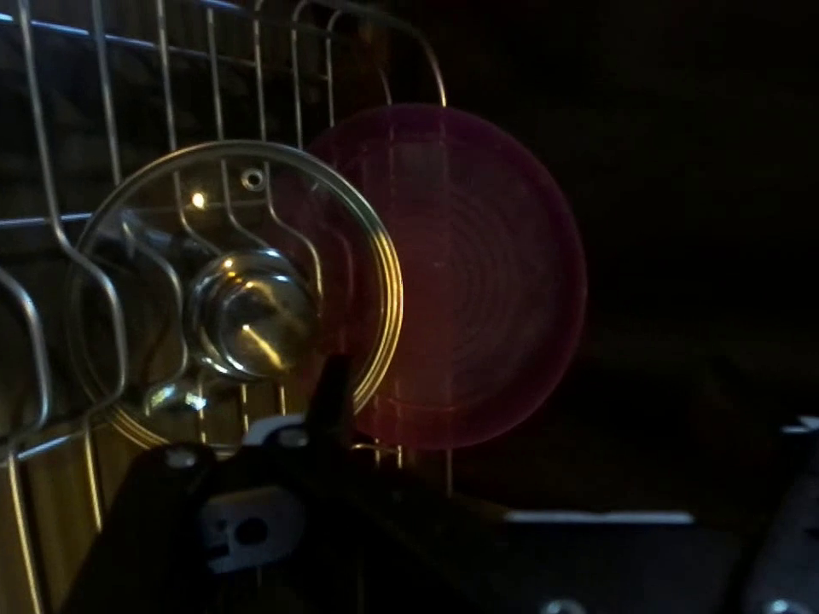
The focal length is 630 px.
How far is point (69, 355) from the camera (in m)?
0.27
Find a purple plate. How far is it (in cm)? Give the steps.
Location: (504, 280)
Edges: (429, 104), (489, 439)
Size in the image = sqrt((489 - 429)^2 + (439 - 104)^2) = 340 px
True size: about 17.4 cm
Distance from the camera = focal length * true size / size in the image = 630 * 17.4 / 340 = 32.2 cm
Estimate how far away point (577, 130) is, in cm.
38.4
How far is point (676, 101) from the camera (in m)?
0.36
